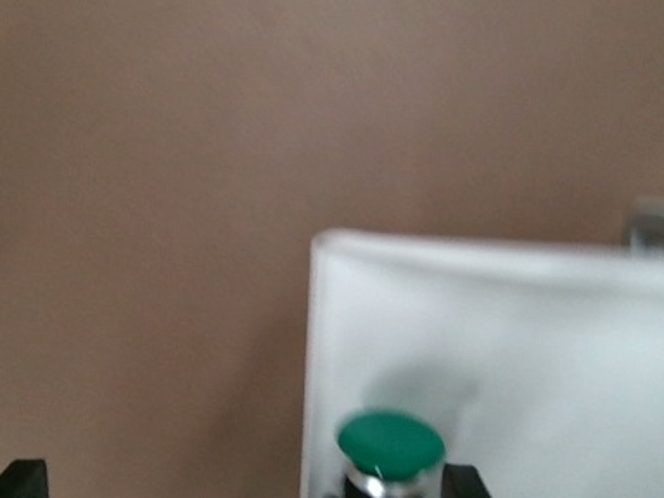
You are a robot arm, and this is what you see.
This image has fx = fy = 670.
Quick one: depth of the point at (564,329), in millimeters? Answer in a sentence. The camera sees the point at (564,329) at a depth of 268 millimeters.
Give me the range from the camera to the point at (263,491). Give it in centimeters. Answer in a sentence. Seen from the camera, the point at (263,491) lies at a depth of 35.0 centimeters.
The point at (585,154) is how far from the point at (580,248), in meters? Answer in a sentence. The point at (580,248) and the point at (585,154) are 0.044 meters apart.
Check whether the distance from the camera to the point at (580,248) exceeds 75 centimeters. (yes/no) no
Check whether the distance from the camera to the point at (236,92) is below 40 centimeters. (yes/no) yes
